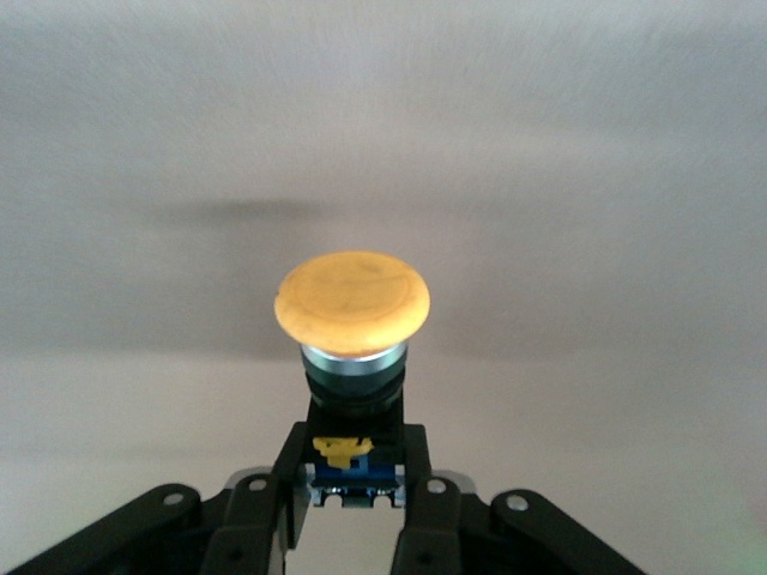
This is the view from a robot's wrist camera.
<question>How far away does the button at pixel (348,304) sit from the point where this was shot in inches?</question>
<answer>4.3</answer>
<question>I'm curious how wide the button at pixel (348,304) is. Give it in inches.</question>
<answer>1.4</answer>
